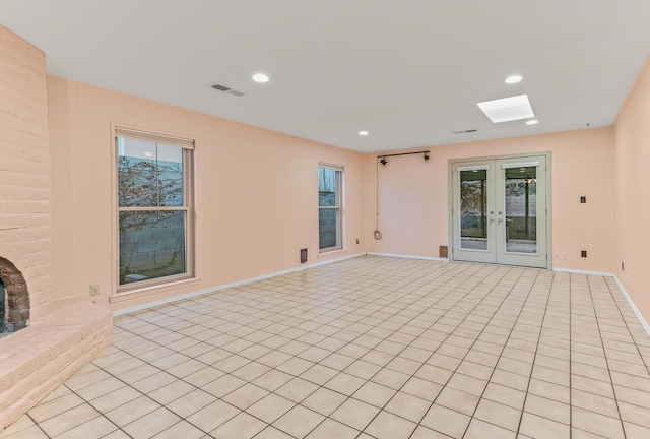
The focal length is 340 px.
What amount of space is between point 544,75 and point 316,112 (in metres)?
2.59

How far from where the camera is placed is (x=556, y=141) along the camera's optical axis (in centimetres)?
586

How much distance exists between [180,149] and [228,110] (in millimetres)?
820

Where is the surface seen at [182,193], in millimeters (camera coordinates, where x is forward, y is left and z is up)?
(4480, 1900, 345)

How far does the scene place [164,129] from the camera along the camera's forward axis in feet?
13.5

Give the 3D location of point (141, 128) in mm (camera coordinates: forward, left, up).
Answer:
(3908, 2129, 1056)

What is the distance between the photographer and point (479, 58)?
2.89m

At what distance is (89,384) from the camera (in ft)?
7.41

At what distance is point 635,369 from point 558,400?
0.88m

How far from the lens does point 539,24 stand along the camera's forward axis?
2367 mm

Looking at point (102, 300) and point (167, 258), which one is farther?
point (167, 258)

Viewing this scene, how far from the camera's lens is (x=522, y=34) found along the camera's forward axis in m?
2.49

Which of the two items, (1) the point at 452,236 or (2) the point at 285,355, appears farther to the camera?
(1) the point at 452,236

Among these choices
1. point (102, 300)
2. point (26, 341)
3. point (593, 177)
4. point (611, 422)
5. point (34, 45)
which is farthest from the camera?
point (593, 177)

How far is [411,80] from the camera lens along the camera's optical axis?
3.41 metres

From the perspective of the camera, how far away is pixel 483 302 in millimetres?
4094

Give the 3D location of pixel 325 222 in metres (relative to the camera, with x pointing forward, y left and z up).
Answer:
(7.25, -0.01, -0.05)

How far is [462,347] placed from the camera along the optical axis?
2809mm

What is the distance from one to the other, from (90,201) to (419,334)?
3.55 metres

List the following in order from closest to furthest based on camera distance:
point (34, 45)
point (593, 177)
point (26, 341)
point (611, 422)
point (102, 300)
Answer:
point (611, 422)
point (26, 341)
point (34, 45)
point (102, 300)
point (593, 177)

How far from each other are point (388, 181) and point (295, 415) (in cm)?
646

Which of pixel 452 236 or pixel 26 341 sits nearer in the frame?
pixel 26 341

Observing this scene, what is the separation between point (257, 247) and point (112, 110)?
2.69 metres
